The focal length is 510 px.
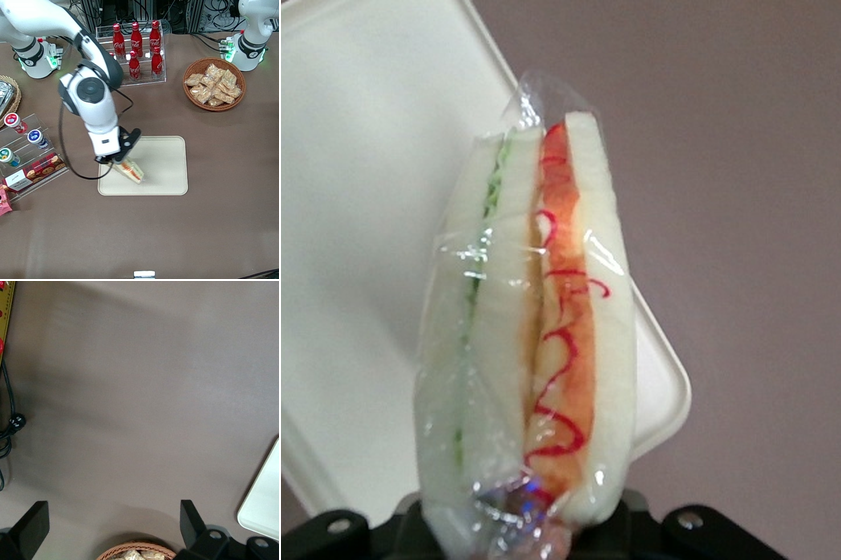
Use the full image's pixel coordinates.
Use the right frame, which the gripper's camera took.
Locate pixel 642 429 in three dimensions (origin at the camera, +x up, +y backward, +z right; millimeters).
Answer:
(-109, -369, 59)

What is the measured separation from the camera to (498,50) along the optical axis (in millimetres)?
357

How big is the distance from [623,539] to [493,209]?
0.09m

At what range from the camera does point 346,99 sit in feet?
1.12

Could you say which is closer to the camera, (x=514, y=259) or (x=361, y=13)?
(x=514, y=259)

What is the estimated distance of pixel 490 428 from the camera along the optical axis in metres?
0.11

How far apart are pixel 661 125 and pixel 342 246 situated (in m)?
0.24

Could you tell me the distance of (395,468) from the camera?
1.136 ft

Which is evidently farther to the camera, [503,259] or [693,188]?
[693,188]

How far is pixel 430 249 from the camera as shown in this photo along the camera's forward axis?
0.35 meters

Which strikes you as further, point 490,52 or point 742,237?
point 742,237

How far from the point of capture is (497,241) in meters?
0.13

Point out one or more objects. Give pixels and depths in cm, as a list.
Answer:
- tray (297, 193): 33.9 cm
- sandwich (535, 353): 11.7 cm

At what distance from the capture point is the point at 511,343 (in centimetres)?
11.6

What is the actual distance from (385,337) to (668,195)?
0.22 m

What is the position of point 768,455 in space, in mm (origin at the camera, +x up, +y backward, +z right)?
(-134, -384, 159)

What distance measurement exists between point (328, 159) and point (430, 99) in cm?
7.9

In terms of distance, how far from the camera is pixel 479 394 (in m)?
0.11
